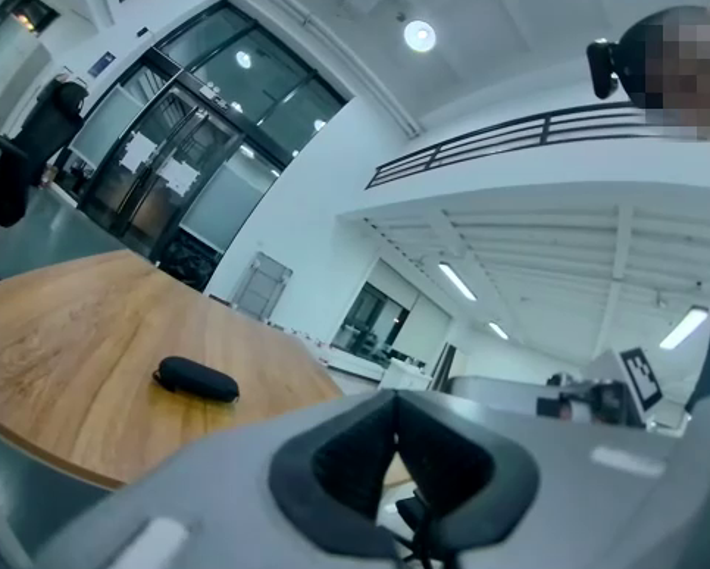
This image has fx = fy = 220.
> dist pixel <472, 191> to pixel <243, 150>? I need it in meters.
3.534
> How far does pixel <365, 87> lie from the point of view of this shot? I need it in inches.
133.6
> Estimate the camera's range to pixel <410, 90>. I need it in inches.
130.2
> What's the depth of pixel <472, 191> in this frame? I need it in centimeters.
159.1
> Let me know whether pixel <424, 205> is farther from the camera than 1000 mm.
yes
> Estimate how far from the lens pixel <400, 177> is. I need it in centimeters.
288.0
